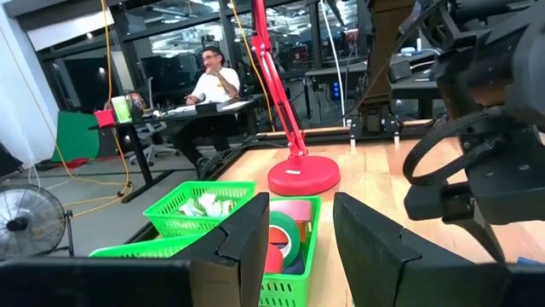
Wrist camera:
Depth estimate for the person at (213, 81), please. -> 2.51 meters
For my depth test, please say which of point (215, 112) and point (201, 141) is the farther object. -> point (201, 141)
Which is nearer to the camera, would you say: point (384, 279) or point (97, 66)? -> point (384, 279)
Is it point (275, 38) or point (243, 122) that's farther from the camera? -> point (275, 38)
